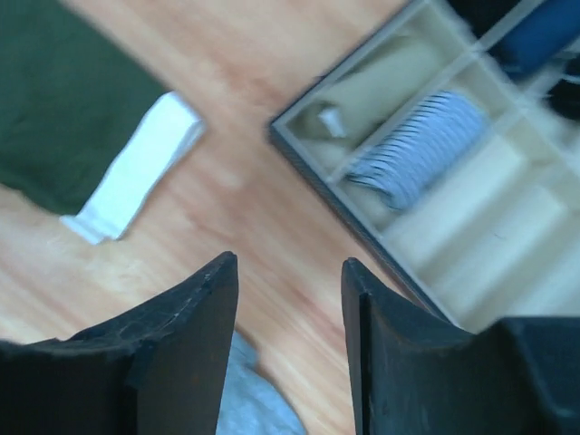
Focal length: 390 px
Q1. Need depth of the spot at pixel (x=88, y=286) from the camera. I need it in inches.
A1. 12.8

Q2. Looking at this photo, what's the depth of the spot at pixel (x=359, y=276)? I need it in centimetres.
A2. 11.4

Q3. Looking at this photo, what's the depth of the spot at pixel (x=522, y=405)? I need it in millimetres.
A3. 34

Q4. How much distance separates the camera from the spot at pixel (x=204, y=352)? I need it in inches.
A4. 4.2

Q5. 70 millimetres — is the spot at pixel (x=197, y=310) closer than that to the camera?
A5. Nope

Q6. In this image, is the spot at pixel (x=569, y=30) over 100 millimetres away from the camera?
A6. Yep

